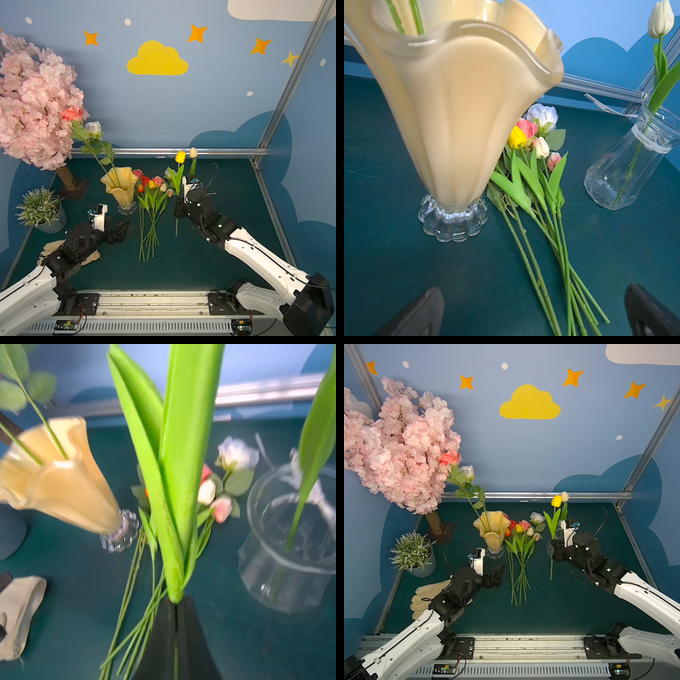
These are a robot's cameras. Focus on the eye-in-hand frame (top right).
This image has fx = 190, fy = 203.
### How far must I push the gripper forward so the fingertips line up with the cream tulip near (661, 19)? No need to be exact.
11 inches

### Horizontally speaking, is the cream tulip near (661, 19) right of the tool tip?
Yes

